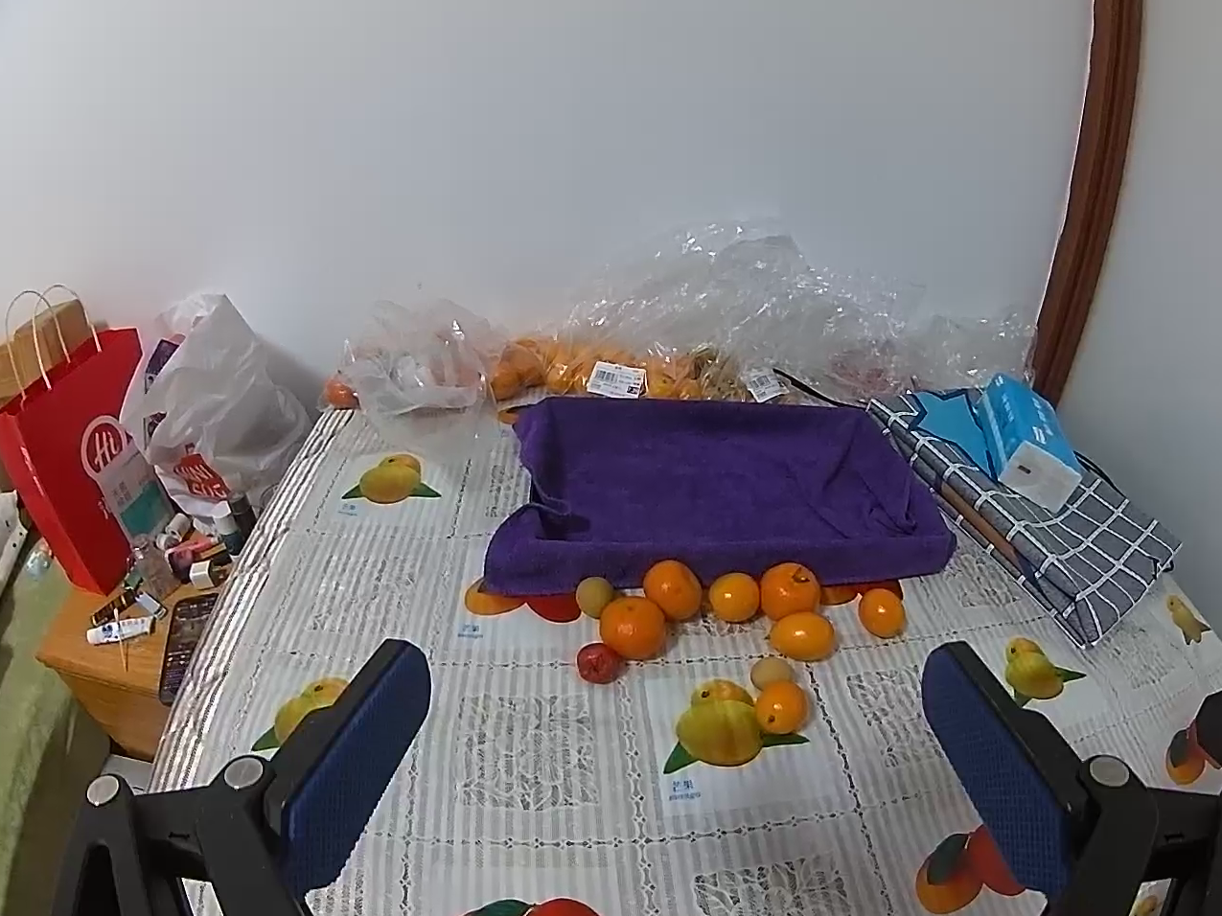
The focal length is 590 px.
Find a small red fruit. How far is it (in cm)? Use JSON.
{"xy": [599, 661], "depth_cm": 33.8}
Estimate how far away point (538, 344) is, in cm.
64.3
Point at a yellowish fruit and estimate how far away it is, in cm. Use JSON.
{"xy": [722, 731], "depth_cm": 32.2}
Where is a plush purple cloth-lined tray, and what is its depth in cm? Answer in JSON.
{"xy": [711, 484], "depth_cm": 51.6}
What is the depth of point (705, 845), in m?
0.262
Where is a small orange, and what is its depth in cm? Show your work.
Position in the image: (791, 588)
Endpoints: (760, 596), (818, 581)
Size in the image = sqrt((818 - 760)^2 + (596 - 581)^2) = 60 px
Physical size ≈ 4.1 cm
Depth = focal length * physical size / size in the image = 590 * 4.1 / 60 = 40.3 cm
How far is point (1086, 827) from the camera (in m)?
0.055
